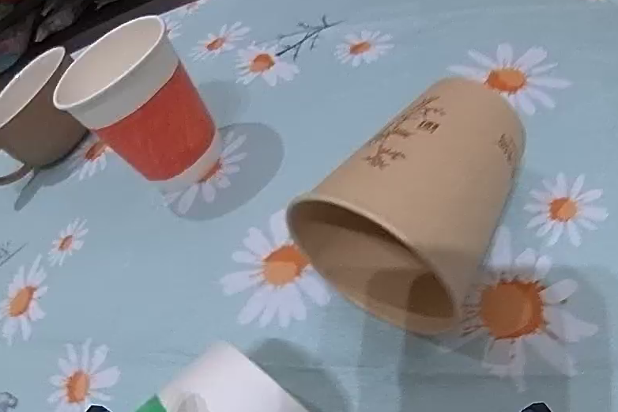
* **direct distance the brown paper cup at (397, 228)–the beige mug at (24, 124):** 330 mm
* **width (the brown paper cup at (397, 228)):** 58 mm
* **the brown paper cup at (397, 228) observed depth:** 137 mm
